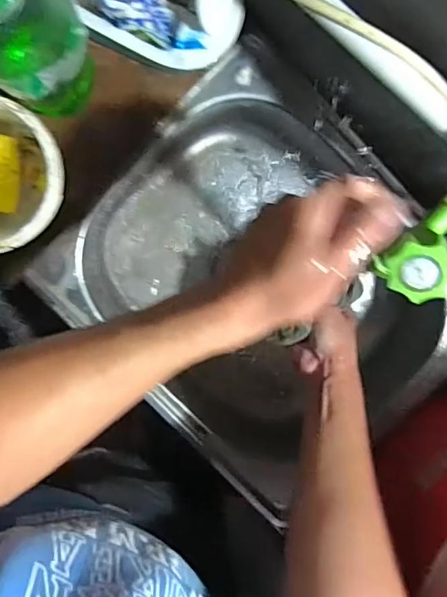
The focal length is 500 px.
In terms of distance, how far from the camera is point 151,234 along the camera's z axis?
0.708 meters

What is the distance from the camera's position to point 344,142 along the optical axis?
0.577 m

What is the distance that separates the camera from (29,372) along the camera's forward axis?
1.022 feet

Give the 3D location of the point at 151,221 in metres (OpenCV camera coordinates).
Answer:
(-0.104, -0.111, 0.704)

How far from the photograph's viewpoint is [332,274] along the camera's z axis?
13.25 inches

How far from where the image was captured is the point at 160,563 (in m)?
0.349

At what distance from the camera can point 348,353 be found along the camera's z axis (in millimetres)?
540

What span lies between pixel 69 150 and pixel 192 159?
18.9 cm

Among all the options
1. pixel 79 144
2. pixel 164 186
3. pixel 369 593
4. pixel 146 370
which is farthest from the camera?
pixel 164 186

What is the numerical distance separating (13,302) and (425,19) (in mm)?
704

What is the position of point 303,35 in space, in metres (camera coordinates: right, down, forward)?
(0.088, -0.292, 0.539)

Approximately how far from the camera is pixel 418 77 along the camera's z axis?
38.5 centimetres

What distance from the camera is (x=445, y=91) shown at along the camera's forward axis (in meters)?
0.381

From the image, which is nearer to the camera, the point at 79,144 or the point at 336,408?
the point at 336,408

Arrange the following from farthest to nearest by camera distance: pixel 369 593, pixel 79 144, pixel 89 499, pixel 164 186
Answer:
pixel 164 186 → pixel 79 144 → pixel 89 499 → pixel 369 593

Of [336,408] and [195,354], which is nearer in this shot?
[195,354]

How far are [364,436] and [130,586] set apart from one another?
0.275 metres

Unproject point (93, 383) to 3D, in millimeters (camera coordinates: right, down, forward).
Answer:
(-82, 52, 316)

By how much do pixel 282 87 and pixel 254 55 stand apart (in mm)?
49

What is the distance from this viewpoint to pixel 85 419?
328mm

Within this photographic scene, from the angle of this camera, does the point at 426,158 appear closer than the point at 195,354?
No

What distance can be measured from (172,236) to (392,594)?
19.00 inches

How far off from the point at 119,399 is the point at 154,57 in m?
0.326
